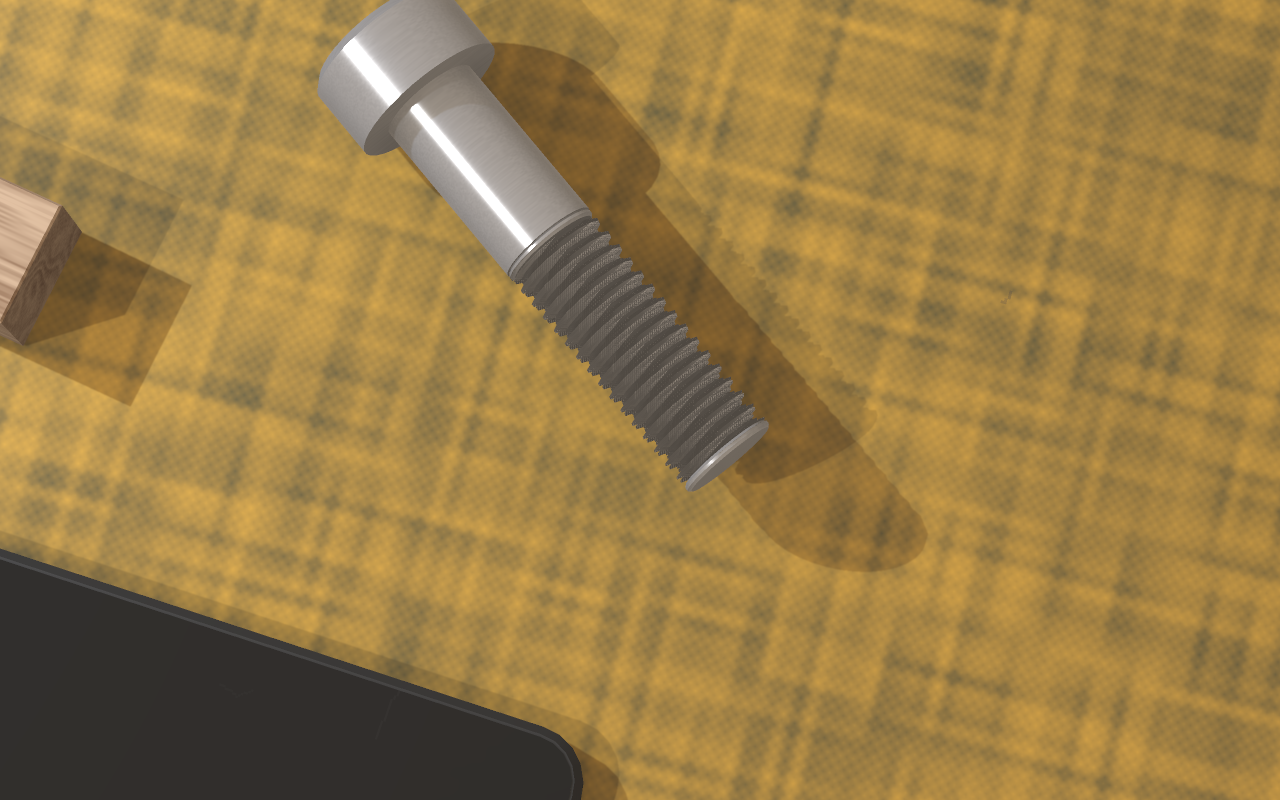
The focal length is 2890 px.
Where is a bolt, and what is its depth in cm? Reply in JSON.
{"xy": [533, 225], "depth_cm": 52.4}
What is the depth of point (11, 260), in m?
0.527
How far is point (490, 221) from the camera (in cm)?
52.6
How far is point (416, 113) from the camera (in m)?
0.529
